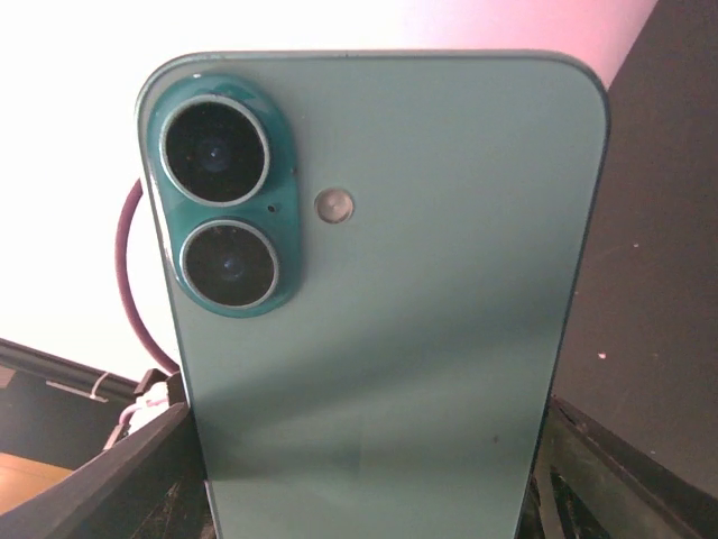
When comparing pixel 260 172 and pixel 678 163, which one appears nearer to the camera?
pixel 260 172

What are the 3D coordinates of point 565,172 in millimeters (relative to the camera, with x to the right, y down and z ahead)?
(34, -16, 69)

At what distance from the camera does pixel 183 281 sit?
7.5cm

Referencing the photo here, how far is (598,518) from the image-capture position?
72mm

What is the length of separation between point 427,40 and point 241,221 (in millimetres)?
629

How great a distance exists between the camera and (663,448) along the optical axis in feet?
1.066

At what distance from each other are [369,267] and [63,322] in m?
0.794

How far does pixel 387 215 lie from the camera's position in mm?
72

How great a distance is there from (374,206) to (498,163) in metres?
0.021

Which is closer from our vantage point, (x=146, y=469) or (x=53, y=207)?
(x=146, y=469)

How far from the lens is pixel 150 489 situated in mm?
71

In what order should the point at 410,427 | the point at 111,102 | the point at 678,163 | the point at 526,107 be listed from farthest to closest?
the point at 111,102 > the point at 678,163 > the point at 410,427 > the point at 526,107

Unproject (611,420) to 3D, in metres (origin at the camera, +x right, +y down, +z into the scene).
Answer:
(0.223, 0.130, 0.377)

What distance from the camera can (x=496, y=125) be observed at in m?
0.066

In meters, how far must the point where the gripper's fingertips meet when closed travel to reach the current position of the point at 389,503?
0.019

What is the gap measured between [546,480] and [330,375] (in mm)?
47

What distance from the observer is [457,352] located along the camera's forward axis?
0.267ft

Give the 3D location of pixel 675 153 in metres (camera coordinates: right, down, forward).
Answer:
(0.313, -0.115, 0.423)

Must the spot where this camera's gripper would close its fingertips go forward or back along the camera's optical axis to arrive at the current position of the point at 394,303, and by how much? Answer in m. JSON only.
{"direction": "back", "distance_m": 0.018}

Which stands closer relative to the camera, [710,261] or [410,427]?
[410,427]

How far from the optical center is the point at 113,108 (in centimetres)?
59.1

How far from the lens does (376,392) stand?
8.5 centimetres

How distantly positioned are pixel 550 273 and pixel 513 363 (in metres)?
0.019

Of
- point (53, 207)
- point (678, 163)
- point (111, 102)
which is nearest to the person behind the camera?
point (678, 163)

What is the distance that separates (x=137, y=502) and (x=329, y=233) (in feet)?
0.169

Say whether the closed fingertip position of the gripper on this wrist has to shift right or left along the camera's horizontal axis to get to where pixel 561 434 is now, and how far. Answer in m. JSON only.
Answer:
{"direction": "right", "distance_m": 0.035}

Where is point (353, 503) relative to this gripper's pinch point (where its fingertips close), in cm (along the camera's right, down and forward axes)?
(-0.3, 1.9, 0.2)
